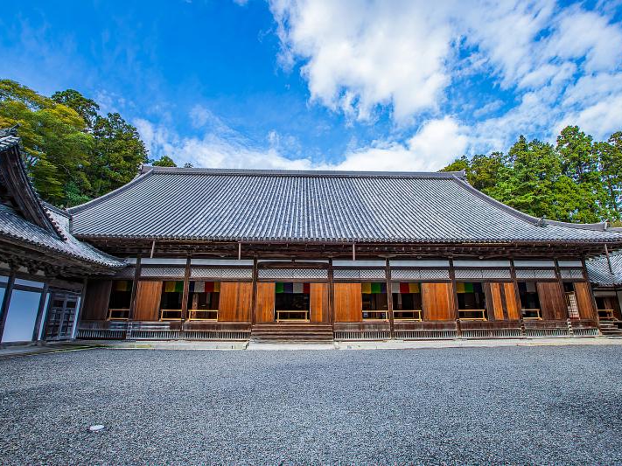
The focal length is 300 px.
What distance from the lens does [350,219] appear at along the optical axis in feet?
44.2

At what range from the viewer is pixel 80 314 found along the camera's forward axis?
35.2 feet

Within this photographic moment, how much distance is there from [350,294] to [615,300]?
14387 millimetres

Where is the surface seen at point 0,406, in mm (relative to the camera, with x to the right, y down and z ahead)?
(-4079, 2277, 4041)

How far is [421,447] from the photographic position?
2.94 metres

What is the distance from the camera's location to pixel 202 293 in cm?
1754

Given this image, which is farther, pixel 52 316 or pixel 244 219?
pixel 244 219

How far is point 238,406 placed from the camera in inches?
162

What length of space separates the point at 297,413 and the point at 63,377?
15.2 feet

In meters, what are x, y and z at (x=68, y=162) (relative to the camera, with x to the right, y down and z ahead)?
(-17.58, -5.15, 22.19)

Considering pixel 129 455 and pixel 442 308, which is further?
pixel 442 308

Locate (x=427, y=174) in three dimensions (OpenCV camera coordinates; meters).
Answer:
(7.66, -3.86, 19.46)

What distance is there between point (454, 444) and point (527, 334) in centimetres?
1058

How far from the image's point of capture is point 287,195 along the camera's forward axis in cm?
1657

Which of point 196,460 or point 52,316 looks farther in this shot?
point 52,316

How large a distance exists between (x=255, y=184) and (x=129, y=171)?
52.4 ft

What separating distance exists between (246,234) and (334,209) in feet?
17.8

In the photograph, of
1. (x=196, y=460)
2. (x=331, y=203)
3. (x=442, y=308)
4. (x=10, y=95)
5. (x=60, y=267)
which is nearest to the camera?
(x=196, y=460)

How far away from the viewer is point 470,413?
381cm

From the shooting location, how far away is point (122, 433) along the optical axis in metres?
3.26

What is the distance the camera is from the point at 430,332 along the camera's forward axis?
10.9 meters

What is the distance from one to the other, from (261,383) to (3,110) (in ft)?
87.2

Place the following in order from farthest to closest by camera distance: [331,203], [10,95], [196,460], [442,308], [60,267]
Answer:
[10,95]
[331,203]
[442,308]
[60,267]
[196,460]
